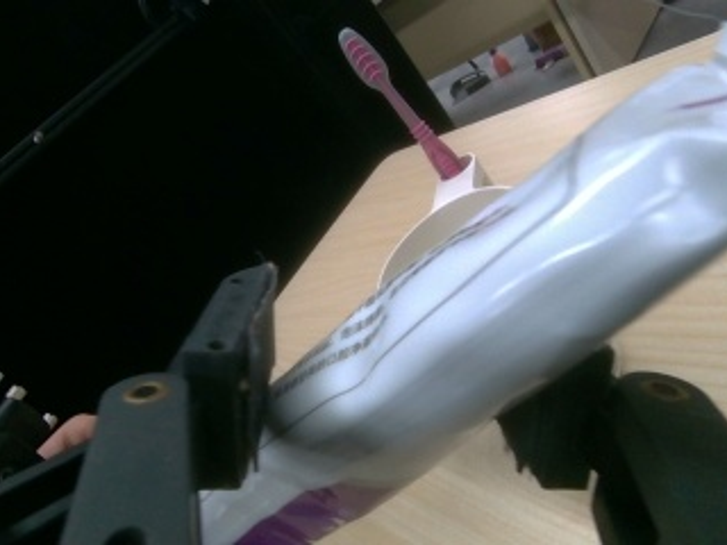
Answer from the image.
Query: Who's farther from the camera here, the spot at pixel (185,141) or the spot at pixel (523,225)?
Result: It would be the spot at pixel (185,141).
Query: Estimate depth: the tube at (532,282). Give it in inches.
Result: 2.4in or so.
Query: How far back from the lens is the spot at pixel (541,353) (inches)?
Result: Somewhere near 2.5in.
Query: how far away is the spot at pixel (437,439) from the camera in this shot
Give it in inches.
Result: It's about 3.0in away.
